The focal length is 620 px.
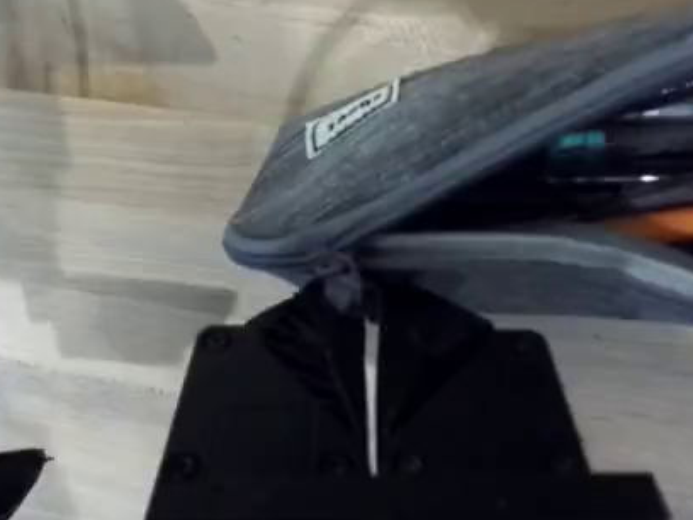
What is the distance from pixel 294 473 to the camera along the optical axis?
0.351 feet

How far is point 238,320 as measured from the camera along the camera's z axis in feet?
0.944

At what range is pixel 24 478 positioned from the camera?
0.172 m

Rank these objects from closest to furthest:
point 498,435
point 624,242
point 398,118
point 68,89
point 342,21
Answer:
point 498,435 < point 624,242 < point 398,118 < point 342,21 < point 68,89

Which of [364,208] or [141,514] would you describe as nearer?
[364,208]

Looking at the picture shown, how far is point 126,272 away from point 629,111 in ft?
0.734

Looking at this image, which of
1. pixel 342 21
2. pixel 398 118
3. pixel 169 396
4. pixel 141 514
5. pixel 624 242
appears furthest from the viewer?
pixel 141 514

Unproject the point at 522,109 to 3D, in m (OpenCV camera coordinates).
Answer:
(0.052, -0.045, 0.182)

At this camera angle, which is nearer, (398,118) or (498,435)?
(498,435)

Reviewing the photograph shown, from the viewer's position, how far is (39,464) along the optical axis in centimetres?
17.5

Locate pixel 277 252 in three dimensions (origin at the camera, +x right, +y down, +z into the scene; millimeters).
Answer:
(-22, -2, 198)

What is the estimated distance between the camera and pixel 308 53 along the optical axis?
24.5 centimetres

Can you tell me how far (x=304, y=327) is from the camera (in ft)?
0.502

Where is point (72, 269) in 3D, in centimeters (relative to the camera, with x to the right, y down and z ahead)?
(-13.0, 0.4, 30.0)

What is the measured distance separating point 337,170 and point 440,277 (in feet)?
0.161

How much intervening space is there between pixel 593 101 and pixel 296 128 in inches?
4.20

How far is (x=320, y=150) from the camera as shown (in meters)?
0.215

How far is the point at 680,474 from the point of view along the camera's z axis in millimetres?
264

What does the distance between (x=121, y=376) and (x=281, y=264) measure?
0.156 metres

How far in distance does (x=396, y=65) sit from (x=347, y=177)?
6.5 cm

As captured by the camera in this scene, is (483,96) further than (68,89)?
No

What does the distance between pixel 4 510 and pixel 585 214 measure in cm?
19.7

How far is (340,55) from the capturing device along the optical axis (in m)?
0.242
